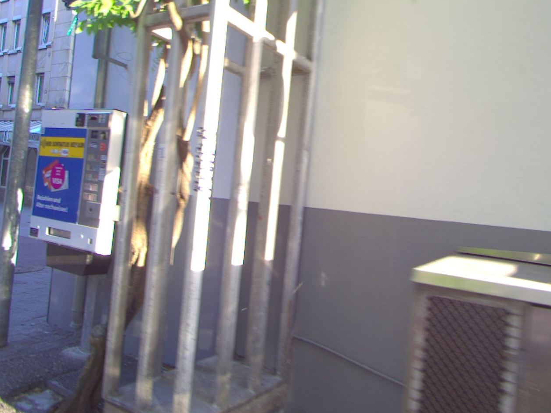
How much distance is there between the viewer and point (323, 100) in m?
2.87

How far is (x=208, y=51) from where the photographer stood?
2.10 meters

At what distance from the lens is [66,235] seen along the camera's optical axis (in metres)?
3.55

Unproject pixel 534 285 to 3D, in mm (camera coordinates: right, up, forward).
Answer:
(1265, -371, 1973)

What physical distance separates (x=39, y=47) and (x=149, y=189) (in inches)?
84.6

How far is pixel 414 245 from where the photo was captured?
7.92ft

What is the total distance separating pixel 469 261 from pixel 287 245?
1201 mm

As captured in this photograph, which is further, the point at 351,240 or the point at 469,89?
the point at 351,240

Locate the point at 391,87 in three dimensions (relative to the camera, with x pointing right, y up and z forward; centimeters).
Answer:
(70, 69, 255)

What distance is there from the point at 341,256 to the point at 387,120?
0.85 m

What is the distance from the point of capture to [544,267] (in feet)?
6.43

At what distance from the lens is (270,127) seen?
2.94m

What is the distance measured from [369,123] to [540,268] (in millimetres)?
1257

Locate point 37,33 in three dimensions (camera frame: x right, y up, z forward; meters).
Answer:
(-1.95, 1.38, 3.89)

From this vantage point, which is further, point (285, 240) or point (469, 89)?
point (285, 240)

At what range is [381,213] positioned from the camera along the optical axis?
2562 mm

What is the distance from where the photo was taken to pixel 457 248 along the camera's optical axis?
227cm

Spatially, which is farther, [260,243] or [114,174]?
[114,174]

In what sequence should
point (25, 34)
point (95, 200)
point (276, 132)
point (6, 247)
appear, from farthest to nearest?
point (6, 247) → point (25, 34) → point (95, 200) → point (276, 132)

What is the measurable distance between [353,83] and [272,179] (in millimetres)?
823

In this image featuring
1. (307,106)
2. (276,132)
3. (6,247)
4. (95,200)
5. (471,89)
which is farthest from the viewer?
(6,247)

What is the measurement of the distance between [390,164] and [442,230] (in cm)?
50

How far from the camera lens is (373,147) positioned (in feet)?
8.57
